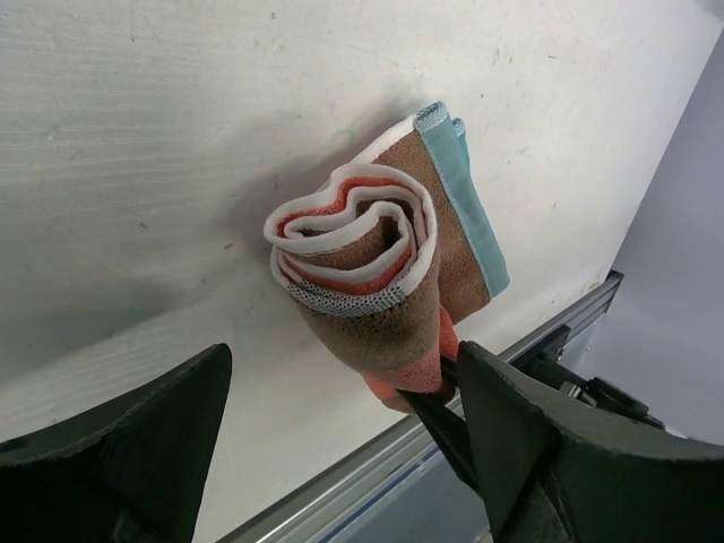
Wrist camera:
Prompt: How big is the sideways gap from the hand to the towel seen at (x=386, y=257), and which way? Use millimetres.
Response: 14 right

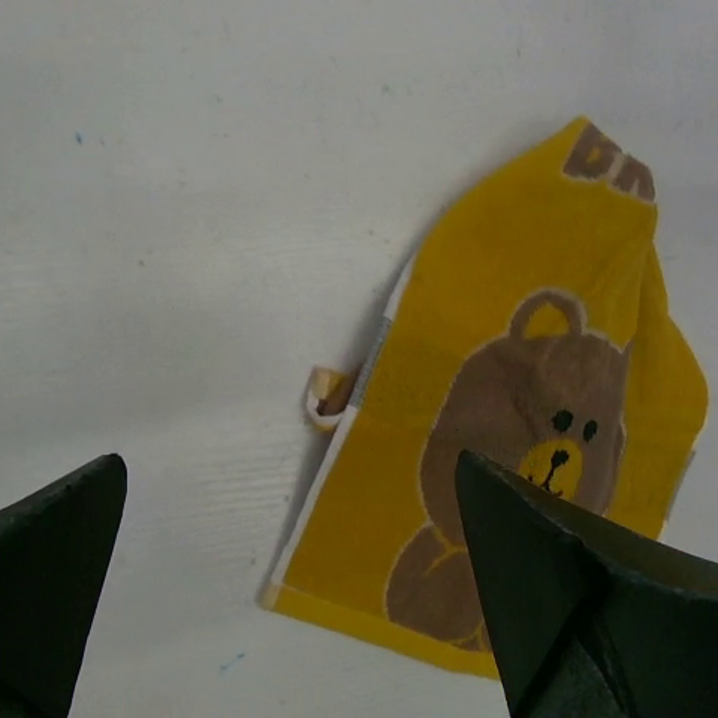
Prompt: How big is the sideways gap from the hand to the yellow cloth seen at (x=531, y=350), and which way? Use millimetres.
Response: 119 right

